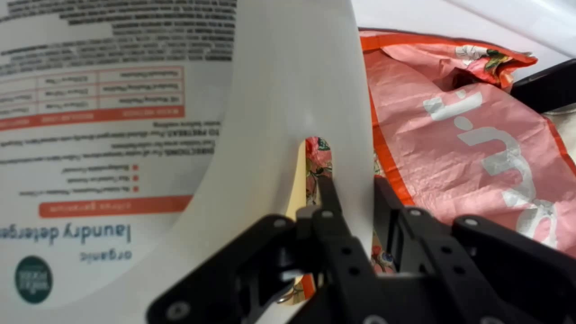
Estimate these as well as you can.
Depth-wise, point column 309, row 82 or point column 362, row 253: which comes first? That's point column 362, row 253.
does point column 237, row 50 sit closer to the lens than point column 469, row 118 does Yes.
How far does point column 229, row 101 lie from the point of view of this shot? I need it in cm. Roughly 12.7 centimeters from the viewpoint.
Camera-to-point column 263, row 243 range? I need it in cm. About 10.7 centimeters.
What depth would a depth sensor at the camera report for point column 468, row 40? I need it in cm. Somewhere near 28.3 centimeters.
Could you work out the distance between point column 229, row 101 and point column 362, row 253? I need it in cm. Close to 7.4 centimeters.
